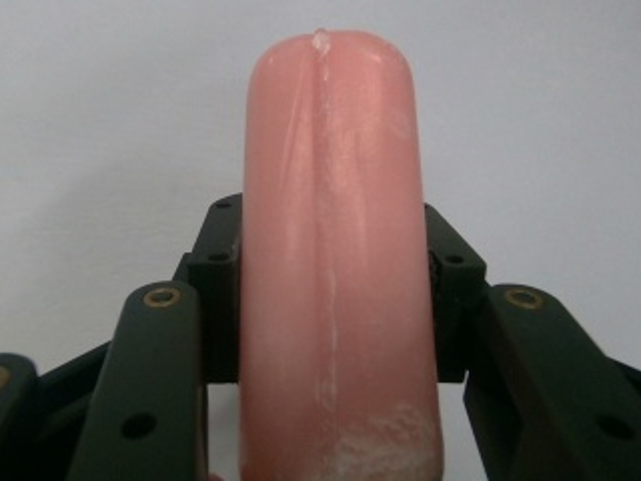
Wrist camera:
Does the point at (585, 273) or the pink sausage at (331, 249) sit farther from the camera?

The point at (585, 273), I'd say.

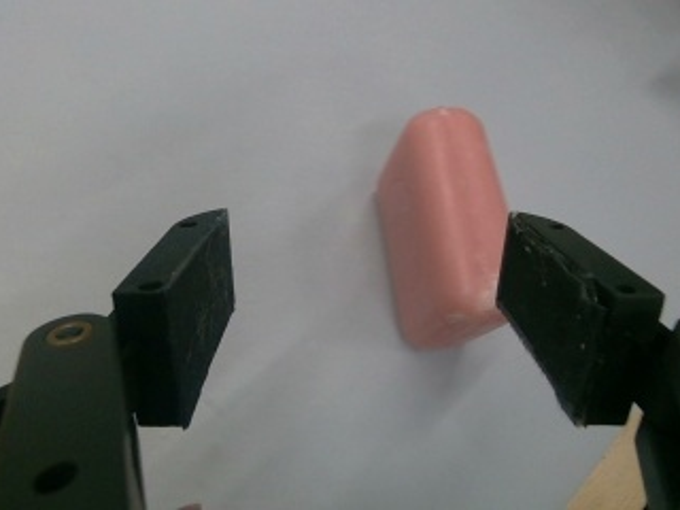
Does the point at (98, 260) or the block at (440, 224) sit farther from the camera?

The point at (98, 260), I'd say.

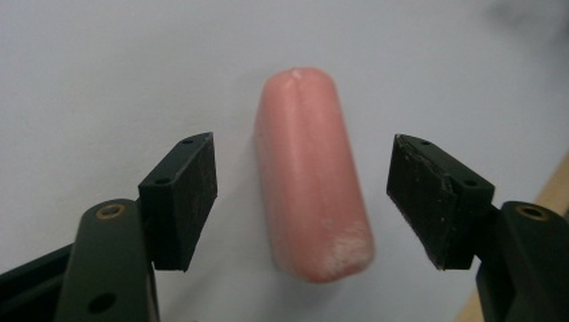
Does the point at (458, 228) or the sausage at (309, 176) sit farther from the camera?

The sausage at (309, 176), I'd say.

